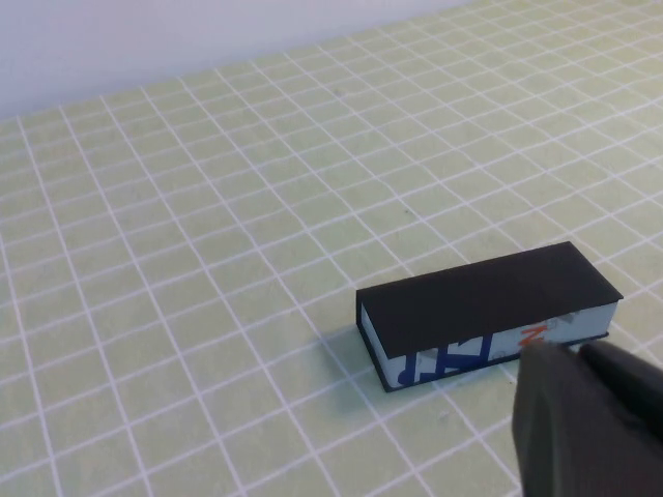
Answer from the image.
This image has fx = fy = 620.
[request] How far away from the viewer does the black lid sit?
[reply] I'd say 0.422 m.
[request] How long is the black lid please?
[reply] 0.163 m, roughly.
